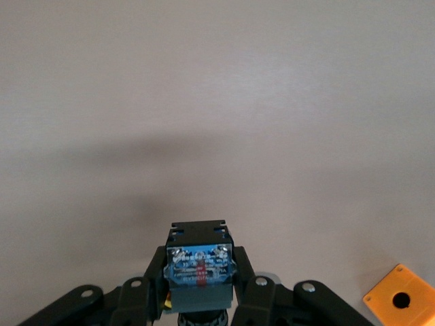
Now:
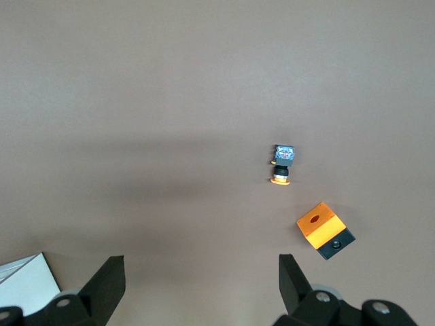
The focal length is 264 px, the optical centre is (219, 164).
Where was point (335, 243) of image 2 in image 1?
out of view
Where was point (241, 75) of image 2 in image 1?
[254, 77]
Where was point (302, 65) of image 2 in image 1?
[353, 51]
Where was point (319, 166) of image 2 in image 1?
[391, 210]
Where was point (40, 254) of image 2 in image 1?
out of view
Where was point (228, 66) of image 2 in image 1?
[230, 65]
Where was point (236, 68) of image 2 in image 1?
[245, 67]
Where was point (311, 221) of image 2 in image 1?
[396, 305]
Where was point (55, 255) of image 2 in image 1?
out of view
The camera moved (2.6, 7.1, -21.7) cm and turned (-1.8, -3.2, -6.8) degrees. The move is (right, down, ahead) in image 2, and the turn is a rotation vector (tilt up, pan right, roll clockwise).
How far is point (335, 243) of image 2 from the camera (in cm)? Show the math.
In image 1: out of view, so can't triangulate
Depth ≈ 49.9 cm
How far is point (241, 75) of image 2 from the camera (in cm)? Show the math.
In image 1: (254, 77)
Lens distortion: small
Corrected for the turn = (254, 77) rotated by (1.8, 3.2, 6.8) degrees = (280, 73)
Parallax in x = 280 − 241 = 39 px
Pixels from centre = 280 − 219 = 61 px
Depth = (focal length × move right − pixels from centre × move ahead) ÷ parallax = (264 × 2.6 − 61 × (-21.7)) ÷ 39 = (686.4 − (-1323.7)) ÷ 39 = 2010.1 ÷ 39 = 51.5 cm
